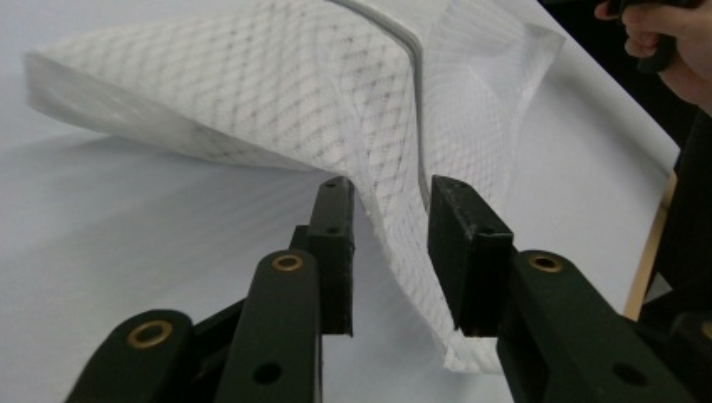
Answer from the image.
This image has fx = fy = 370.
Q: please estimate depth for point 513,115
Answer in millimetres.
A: 320 mm.
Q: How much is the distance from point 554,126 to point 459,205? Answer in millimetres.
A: 314 mm.
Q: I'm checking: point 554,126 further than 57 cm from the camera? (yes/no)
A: No.
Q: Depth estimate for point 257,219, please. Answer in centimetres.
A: 17.6 cm.
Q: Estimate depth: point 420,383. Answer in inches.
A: 6.8 in.
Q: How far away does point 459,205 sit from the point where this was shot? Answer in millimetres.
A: 91 mm.
